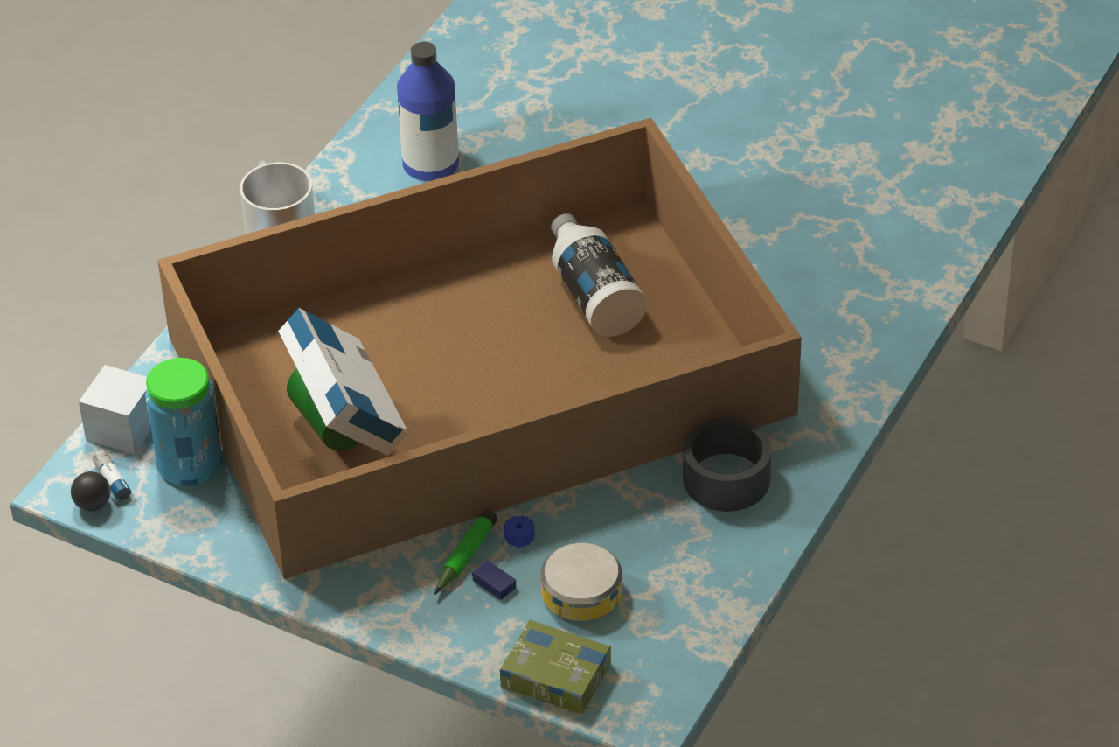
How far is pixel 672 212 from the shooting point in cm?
360.8

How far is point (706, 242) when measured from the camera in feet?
11.561

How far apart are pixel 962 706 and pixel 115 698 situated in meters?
1.092

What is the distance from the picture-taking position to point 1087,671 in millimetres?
4032

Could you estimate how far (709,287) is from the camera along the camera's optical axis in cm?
356.1

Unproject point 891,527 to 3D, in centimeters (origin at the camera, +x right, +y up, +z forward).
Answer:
(44.9, -20.8, 421.7)

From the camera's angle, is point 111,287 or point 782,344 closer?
point 782,344

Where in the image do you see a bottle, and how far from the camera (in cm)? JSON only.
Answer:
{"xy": [427, 116], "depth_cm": 365.9}

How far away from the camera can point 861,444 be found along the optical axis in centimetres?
340.7

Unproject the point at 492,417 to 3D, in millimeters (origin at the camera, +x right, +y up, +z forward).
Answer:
(-74, -49, 3443)

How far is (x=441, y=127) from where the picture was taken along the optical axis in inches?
144.74

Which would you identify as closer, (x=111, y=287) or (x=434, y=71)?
(x=434, y=71)

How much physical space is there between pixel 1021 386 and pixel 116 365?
50.79 inches

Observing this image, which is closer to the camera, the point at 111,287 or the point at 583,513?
the point at 583,513

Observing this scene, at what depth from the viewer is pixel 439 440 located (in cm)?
342.0

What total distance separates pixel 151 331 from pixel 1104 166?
56.56 inches

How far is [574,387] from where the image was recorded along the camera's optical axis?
11.400 ft

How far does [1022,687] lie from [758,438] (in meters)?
0.834

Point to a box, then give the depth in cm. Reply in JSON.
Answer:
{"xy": [555, 666], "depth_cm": 315.6}
